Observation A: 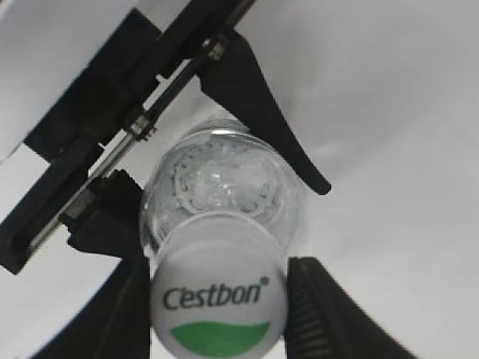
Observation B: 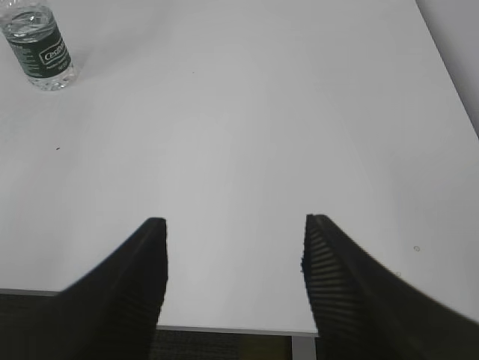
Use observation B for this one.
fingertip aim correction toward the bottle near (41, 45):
Left 23 cm, up 2 cm.
